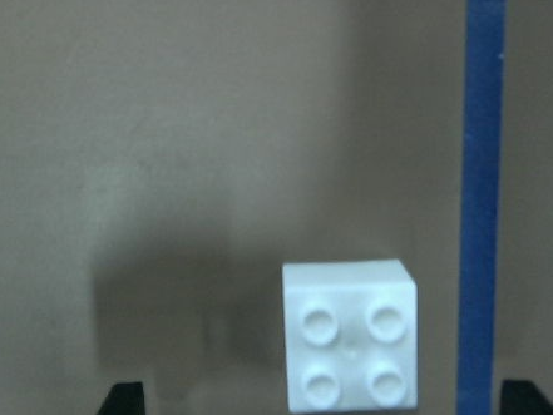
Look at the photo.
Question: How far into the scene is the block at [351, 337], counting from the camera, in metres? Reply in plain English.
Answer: Along the camera's viewing axis, the block at [351, 337] is 0.151m out.

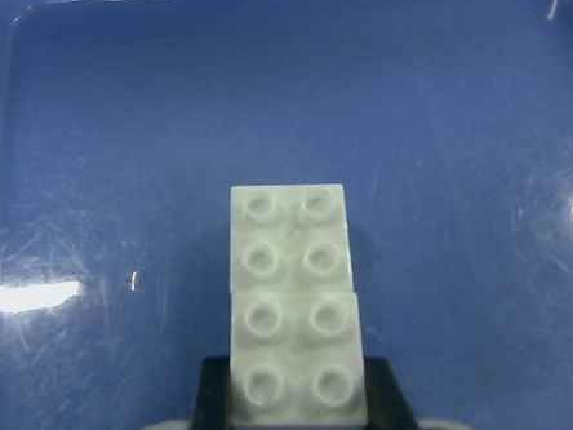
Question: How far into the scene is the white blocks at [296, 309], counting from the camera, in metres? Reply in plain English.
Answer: Along the camera's viewing axis, the white blocks at [296, 309] is 0.152m out.

